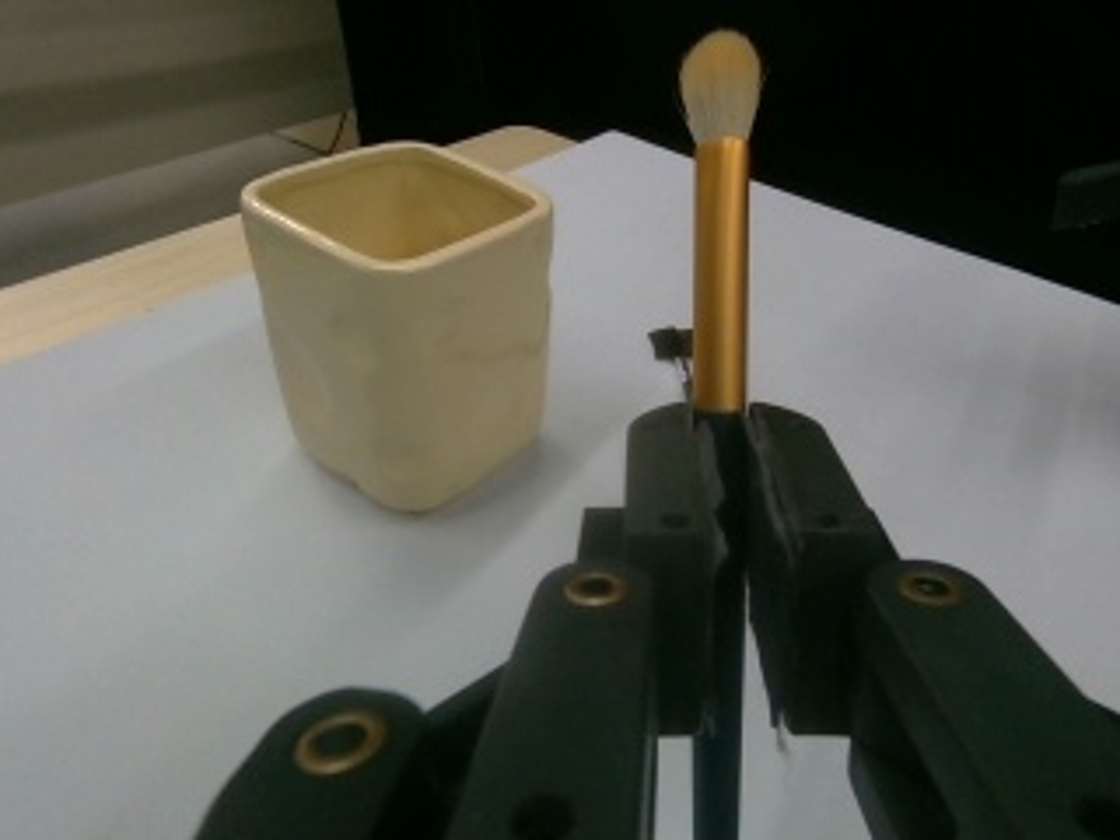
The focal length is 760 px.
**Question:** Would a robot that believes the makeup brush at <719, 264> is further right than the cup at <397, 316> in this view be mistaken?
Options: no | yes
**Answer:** no

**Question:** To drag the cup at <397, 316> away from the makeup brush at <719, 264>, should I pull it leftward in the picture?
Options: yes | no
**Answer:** yes

